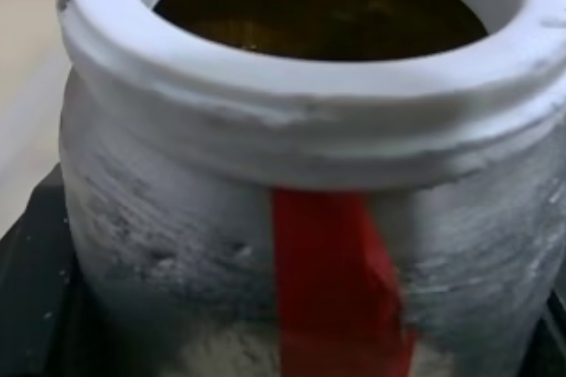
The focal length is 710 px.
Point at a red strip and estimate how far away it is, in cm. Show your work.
Pixel: (346, 342)
Edge pixels: (282, 370), (409, 366)
Span in the image = sqrt((409 - 282)^2 + (370 - 366)^2) = 127 px
Real span: about 1.0 cm
Depth = focal length * real span / span in the image = 710 * 1.0 / 127 = 5.6 cm
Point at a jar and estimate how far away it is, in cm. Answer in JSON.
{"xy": [219, 160], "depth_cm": 5.2}
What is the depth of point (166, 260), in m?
0.056
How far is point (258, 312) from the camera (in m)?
0.054
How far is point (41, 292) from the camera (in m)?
0.064
